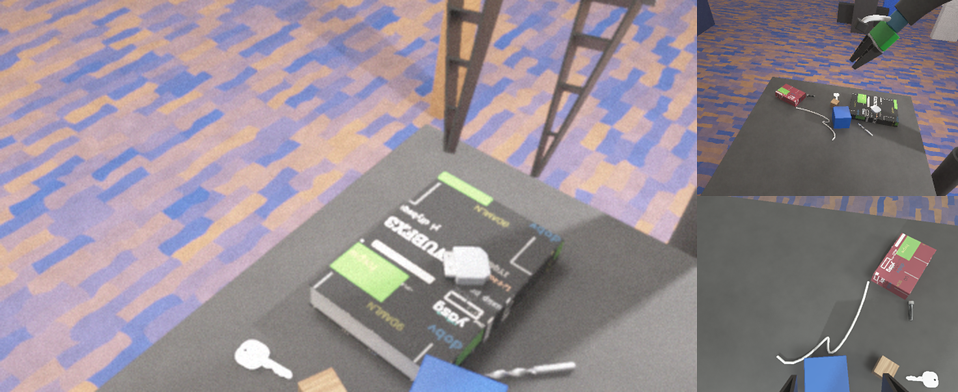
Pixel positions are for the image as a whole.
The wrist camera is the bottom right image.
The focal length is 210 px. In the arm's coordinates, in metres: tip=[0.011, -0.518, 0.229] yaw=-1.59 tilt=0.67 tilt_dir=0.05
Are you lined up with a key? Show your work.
Key: at (926, 379)
Spot straight below the gripper: (836, 386)
Gap right in the picture ≈ 0.152 m
Gap up in the picture ≈ 0.009 m
Picture right, in the arm's axes = (cos(yaw), sin(yaw)) = (cos(-1.59), sin(-1.59)) = (-0.019, -1.000)
Picture up, in the arm's axes = (-sin(yaw), cos(yaw)) = (1.000, -0.019)
Move = gap right · picture right + gap up · picture up = 0.152 · (-0.019, -1.000) + 0.009 · (1.000, -0.019) = (0.006, -0.152) m
New position = tip + move = (0.011, -0.518) + (0.006, -0.152) = (0.017, -0.670) m
Length of the move = √(0.006² + (-0.152)²) = 0.152 m
Lined up (within 0.02 m)? 0.152 ≥ 0.02, so no
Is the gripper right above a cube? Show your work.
Cube: at (826, 380)
Spot straight below the gripper: (836, 386)
Gap right in the picture ≈ -0.013 m
Gap up in the picture ≈ 0.010 m
Picture right, in the arm's axes = (cos(yaw), sin(yaw)) = (cos(-1.59), sin(-1.59)) = (-0.019, -1.000)
Picture up, in the arm's axes = (-sin(yaw), cos(yaw)) = (1.000, -0.019)
Move = gap right · picture right + gap up · picture up = -0.013 · (-0.019, -1.000) + 0.010 · (1.000, -0.019) = (0.010, 0.013) m
New position = tip + move = (0.011, -0.518) + (0.010, 0.013) = (0.021, -0.505) m
Length of the move = √(0.010² + 0.013²) = 0.016 m
Lined up (within 0.02 m)? 0.016 < 0.02, so yes
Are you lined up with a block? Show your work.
Block: at (884, 367)
Spot straight below the gripper: (836, 386)
Gap right in the picture ≈ 0.079 m
Gap up in the picture ≈ 0.028 m
Picture right, in the arm's axes = (cos(yaw), sin(yaw)) = (cos(-1.59), sin(-1.59)) = (-0.019, -1.000)
Picture up, in the arm's axes = (-sin(yaw), cos(yaw)) = (1.000, -0.019)
Move = gap right · picture right + gap up · picture up = 0.079 · (-0.019, -1.000) + 0.028 · (1.000, -0.019) = (0.026, -0.080) m
New position = tip + move = (0.011, -0.518) + (0.026, -0.080) = (0.037, -0.598) m
Length of the move = √(0.026² + (-0.080)²) = 0.084 m
Lined up (within 0.02 m)? 0.084 ≥ 0.02, so no
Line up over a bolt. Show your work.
Bolt: at (910, 309)
Spot straight below the gripper: (836, 386)
Gap right in the picture ≈ 0.145 m
Gap up in the picture ≈ 0.131 m
Picture right, in the arm's axes = (cos(yaw), sin(yaw)) = (cos(-1.59), sin(-1.59)) = (-0.019, -1.000)
Picture up, in the arm's axes = (-sin(yaw), cos(yaw)) = (1.000, -0.019)
Move = gap right · picture right + gap up · picture up = 0.145 · (-0.019, -1.000) + 0.131 · (1.000, -0.019) = (0.128, -0.147) m
New position = tip + move = (0.011, -0.518) + (0.128, -0.147) = (0.139, -0.665) m
Length of the move = √(0.128² + (-0.147)²) = 0.195 m
Already lined up (within 0.02 m)? 0.195 ≥ 0.02, so no
